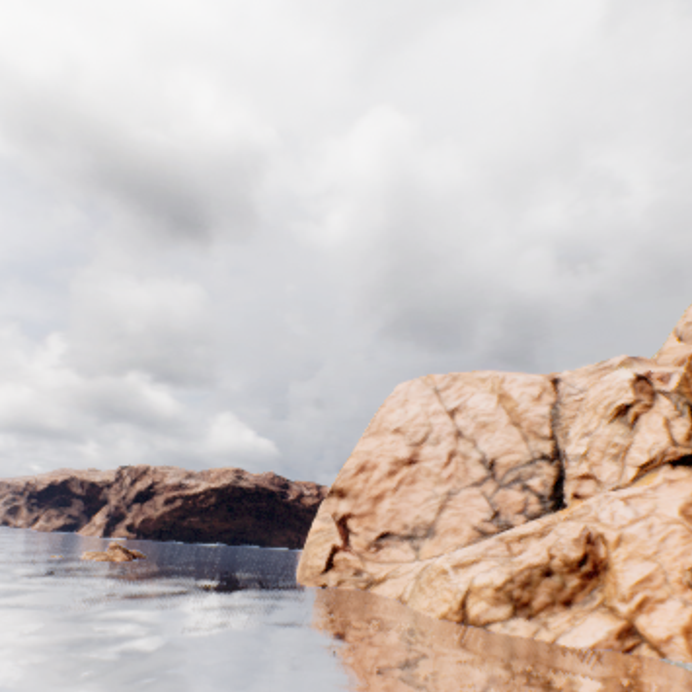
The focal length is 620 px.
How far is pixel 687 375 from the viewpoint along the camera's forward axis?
57983 mm

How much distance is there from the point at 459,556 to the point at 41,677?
120ft

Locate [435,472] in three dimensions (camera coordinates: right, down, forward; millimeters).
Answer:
(10706, 16246, 77527)

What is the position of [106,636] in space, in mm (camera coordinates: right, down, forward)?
(-14057, 17137, 33145)

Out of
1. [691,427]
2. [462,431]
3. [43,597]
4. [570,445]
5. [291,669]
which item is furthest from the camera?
[462,431]

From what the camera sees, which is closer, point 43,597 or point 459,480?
point 43,597

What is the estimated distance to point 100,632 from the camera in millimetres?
34005

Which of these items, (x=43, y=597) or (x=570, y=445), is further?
(x=570, y=445)

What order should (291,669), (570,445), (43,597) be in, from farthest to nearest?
(570,445)
(43,597)
(291,669)

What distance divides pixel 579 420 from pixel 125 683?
5294cm

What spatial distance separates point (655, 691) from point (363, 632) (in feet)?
55.5

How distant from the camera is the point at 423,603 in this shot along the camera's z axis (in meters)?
51.4

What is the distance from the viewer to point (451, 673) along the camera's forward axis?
103ft

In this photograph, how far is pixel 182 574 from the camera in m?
65.8

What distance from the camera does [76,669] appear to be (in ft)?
85.4

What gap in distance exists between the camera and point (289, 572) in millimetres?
75949

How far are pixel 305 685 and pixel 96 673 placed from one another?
968 centimetres

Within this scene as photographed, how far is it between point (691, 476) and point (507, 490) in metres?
22.2

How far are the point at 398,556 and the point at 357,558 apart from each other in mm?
6463

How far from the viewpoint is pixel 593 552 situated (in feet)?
156

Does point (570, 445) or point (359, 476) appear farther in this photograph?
point (359, 476)

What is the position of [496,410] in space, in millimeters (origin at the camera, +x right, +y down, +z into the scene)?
(18075, 8715, 79781)

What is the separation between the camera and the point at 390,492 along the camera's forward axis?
7703 centimetres
